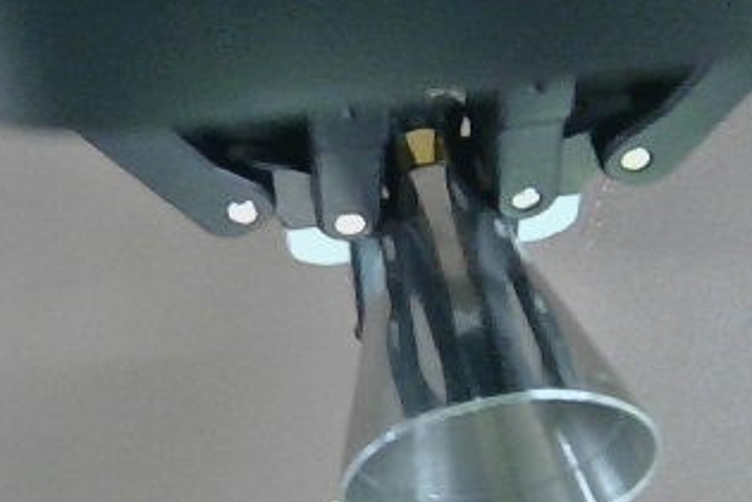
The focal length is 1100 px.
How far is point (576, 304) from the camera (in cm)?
34.4
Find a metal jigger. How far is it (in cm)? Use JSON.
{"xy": [495, 431], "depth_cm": 18.2}
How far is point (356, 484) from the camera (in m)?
0.17
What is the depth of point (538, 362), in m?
0.15
